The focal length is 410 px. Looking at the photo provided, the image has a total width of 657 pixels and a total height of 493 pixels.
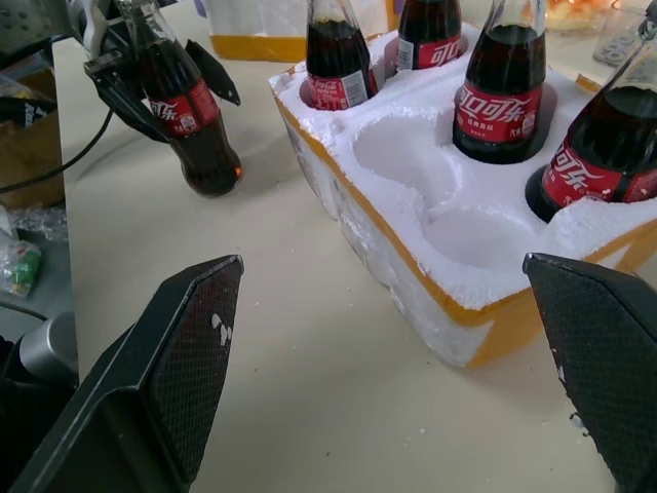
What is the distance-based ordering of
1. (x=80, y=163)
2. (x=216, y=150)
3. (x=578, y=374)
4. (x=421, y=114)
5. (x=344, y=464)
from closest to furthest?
(x=578, y=374) → (x=344, y=464) → (x=421, y=114) → (x=216, y=150) → (x=80, y=163)

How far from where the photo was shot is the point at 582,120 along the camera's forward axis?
20.4 centimetres

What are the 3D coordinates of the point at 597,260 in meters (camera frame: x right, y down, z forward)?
(0.133, 0.007, 0.197)

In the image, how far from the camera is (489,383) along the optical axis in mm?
249

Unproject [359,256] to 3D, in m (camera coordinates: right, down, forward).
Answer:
(0.027, 0.008, 0.316)

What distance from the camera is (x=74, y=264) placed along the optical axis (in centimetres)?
36.1

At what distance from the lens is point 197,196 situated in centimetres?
39.2

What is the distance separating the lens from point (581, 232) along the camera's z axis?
197mm

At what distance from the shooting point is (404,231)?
210 mm

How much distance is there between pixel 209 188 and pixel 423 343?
0.23 metres

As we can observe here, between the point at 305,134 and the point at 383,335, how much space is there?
0.15m

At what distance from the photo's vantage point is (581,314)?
7.8cm

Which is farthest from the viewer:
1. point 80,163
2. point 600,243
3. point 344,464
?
point 80,163

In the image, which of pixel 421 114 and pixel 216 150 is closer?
pixel 421 114

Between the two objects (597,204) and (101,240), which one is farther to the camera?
(101,240)

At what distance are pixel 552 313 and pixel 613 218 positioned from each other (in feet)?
0.47

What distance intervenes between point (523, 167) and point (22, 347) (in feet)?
1.68

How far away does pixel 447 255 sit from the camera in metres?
0.20

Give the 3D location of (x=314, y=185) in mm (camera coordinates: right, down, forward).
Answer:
(-9, -52, 347)

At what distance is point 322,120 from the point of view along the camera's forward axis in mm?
279

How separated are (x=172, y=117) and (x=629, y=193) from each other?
0.996 feet

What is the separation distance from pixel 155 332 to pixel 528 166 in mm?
262

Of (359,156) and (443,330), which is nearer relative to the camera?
(443,330)
